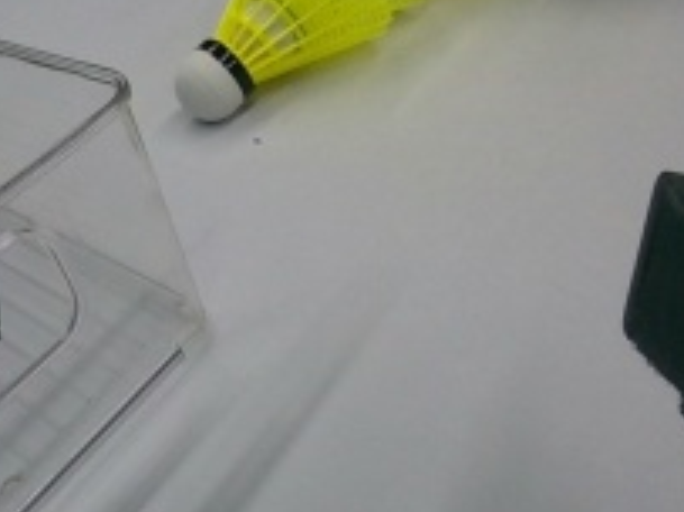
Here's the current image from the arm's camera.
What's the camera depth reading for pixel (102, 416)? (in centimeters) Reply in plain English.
It's roughly 18.4 cm from the lens.
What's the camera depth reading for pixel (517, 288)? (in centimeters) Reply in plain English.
It's roughly 20.0 cm from the lens.
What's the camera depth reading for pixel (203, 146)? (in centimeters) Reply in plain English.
It's roughly 26.7 cm from the lens.
